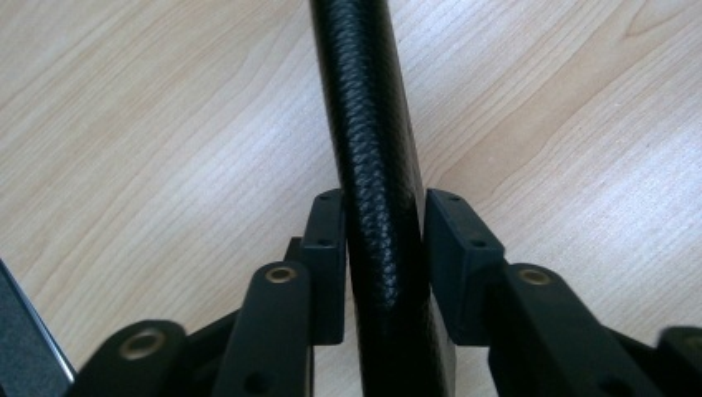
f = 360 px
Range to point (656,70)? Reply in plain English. The camera sees point (656,70) at a depth of 6.4 in.
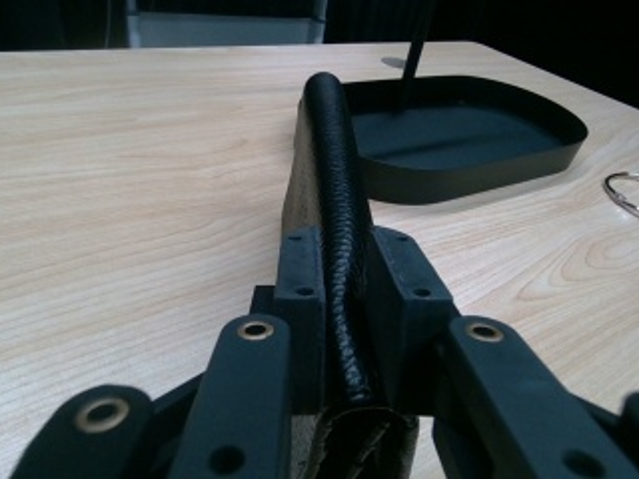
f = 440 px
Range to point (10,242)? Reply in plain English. The camera sees point (10,242) at a depth of 8.8 in.
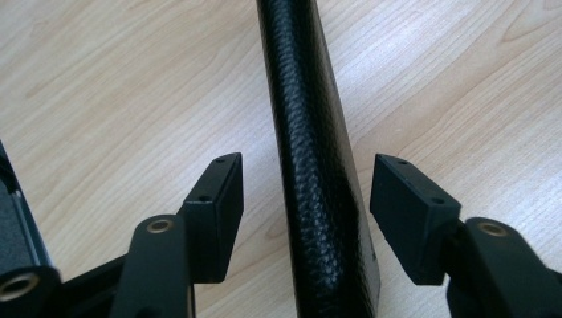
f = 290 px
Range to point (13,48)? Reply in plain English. The camera sees point (13,48) at a depth of 10.4 in.
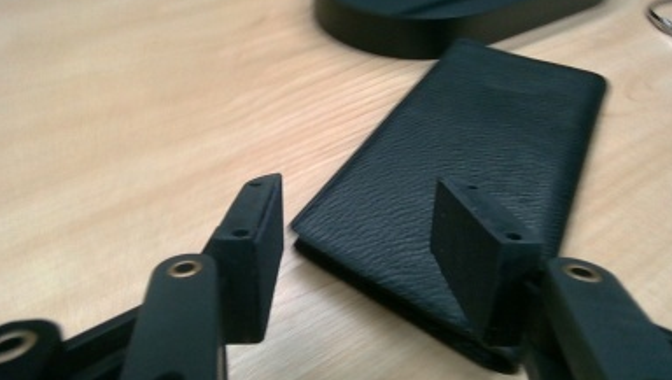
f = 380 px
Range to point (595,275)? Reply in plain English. The camera sees point (595,275) at a depth of 2.6 in.
